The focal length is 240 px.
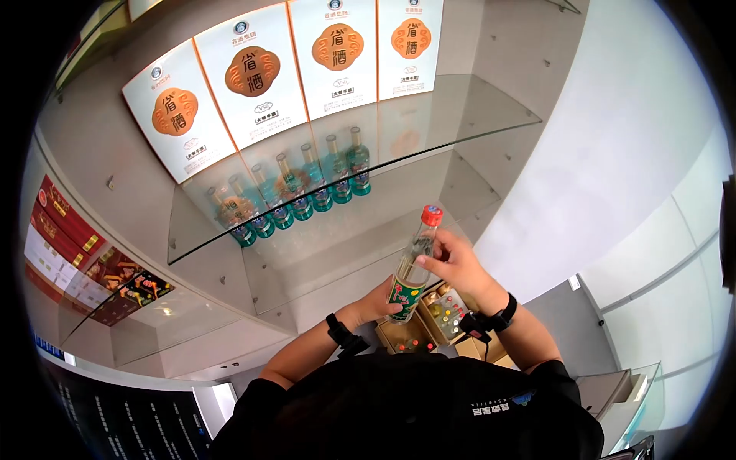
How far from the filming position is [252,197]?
623 millimetres

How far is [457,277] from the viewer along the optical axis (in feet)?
1.124

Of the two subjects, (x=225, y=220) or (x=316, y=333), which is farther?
(x=225, y=220)

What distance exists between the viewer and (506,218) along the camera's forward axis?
90.1 cm

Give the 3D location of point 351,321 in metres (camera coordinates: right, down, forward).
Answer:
(-0.057, 0.174, 0.448)

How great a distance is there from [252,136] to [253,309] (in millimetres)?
510

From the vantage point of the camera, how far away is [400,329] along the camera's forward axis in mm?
1607

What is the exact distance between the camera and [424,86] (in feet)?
1.741

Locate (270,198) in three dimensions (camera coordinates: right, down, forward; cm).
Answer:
(-32.6, -10.7, 64.6)

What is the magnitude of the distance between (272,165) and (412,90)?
431 millimetres

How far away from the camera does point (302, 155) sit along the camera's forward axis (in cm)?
65.4

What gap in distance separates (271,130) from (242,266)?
50.0 centimetres

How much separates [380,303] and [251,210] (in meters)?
0.482

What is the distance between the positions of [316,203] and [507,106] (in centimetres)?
75.8

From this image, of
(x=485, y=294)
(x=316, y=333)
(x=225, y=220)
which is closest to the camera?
(x=485, y=294)

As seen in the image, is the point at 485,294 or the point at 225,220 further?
the point at 225,220

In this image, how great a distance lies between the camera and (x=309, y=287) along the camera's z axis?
116.5 centimetres

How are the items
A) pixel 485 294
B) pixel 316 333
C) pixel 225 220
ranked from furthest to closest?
pixel 225 220, pixel 316 333, pixel 485 294

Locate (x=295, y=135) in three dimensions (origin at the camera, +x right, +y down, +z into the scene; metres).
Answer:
(-0.223, -0.263, 0.559)

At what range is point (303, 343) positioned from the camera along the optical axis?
39.8 centimetres

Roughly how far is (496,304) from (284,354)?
390mm

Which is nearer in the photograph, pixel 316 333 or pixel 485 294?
pixel 485 294

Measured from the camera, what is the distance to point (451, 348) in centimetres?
142.7
